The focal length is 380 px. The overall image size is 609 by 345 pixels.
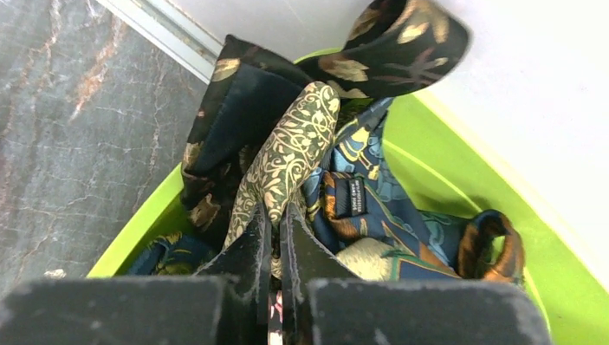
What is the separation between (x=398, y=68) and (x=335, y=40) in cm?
7.4

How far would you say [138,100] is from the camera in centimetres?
23.0

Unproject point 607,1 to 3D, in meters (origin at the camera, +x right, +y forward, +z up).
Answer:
(0.099, 0.128, 0.056)

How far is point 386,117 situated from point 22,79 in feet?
0.709

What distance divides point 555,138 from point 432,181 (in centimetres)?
8.8

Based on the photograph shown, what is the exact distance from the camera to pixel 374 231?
21.0 cm

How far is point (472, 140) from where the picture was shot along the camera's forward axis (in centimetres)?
22.5

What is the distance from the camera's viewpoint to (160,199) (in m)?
0.158

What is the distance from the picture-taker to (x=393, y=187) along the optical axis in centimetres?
24.1

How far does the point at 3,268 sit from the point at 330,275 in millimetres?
213

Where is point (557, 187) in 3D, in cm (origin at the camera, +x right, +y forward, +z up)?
(14.8, 22.8, -0.9)

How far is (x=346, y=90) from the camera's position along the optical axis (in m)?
0.181

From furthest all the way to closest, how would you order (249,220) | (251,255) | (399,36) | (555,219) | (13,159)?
(555,219) > (13,159) > (399,36) > (249,220) > (251,255)

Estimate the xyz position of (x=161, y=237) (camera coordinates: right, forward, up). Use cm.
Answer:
(-6.9, 17.6, -3.1)

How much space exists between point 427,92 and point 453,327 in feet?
0.655

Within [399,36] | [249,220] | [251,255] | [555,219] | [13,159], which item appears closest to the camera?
[251,255]

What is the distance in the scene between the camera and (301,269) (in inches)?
3.27

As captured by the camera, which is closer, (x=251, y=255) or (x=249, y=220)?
(x=251, y=255)

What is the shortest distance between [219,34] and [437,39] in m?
0.181

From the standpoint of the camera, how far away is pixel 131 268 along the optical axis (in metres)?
0.162

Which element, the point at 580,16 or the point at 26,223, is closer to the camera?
the point at 580,16

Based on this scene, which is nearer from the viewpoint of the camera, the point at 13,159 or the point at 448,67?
the point at 448,67

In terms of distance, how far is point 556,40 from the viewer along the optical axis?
14.9 cm
